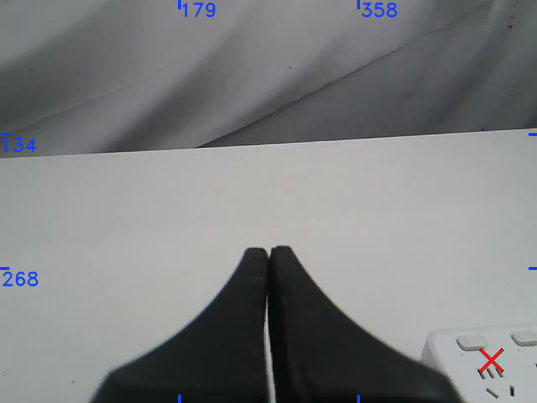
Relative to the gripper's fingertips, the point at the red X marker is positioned 15 cm to the right, 14 cm down and 12 cm forward.
